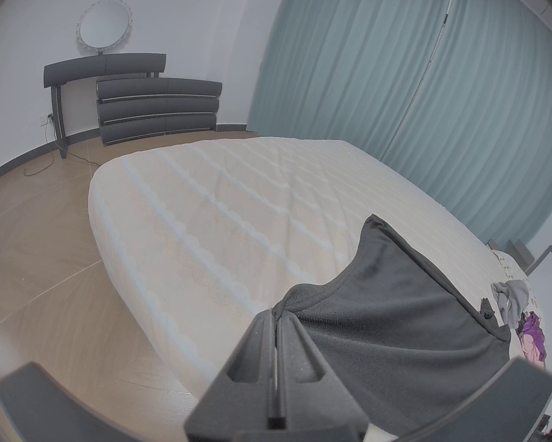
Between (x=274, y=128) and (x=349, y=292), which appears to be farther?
(x=274, y=128)

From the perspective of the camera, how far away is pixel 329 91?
139.1 cm

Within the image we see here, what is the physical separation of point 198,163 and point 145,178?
114mm

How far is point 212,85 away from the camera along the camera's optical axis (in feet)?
4.77

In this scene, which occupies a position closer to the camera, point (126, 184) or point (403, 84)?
point (126, 184)

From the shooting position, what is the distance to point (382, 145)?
131.9 cm

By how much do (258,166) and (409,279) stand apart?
1.273ft

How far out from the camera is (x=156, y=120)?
4.189ft

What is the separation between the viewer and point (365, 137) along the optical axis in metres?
1.38

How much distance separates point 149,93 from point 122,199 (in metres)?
1.59

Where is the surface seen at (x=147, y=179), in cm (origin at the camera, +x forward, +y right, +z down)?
(25.9, -22.3, -7.3)

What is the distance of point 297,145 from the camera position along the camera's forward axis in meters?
0.68

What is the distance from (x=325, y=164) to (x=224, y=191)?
41.2 cm

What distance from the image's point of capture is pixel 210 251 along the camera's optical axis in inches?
7.93

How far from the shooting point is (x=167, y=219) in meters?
0.22

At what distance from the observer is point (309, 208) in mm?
335

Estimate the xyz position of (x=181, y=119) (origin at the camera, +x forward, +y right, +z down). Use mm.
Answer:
(1464, -927, -1003)

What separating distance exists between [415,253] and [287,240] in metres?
0.27

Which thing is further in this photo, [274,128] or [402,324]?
[274,128]

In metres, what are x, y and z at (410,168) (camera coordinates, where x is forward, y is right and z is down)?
(1.247, 1.150, -0.459)

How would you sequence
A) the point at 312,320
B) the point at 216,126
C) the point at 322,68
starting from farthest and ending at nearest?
1. the point at 216,126
2. the point at 322,68
3. the point at 312,320

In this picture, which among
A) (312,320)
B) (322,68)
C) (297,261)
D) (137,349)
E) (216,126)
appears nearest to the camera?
(312,320)

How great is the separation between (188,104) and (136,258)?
6.057 ft
